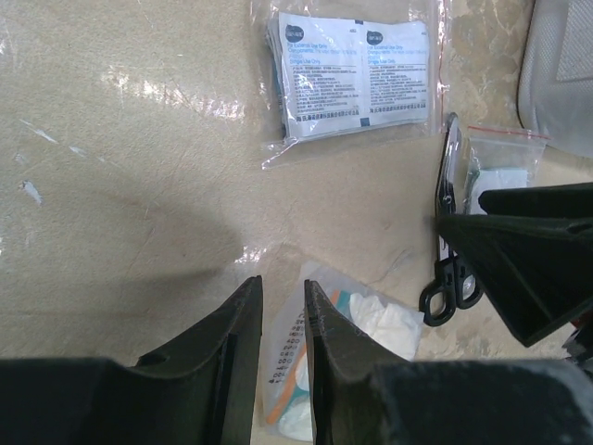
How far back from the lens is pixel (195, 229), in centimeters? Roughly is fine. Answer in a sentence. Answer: The camera sees pixel (195, 229) at a depth of 16 cm.
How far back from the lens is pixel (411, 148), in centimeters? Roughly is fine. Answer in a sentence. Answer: The camera sees pixel (411, 148) at a depth of 22 cm.
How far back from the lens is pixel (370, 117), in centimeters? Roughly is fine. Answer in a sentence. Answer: The camera sees pixel (370, 117) at a depth of 18 cm.
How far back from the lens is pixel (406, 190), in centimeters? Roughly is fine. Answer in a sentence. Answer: The camera sees pixel (406, 190) at a depth of 22 cm.
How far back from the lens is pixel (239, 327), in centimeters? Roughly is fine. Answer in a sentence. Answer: The camera sees pixel (239, 327) at a depth of 10 cm.
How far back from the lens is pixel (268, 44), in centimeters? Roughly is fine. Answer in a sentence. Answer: The camera sees pixel (268, 44) at a depth of 15 cm.
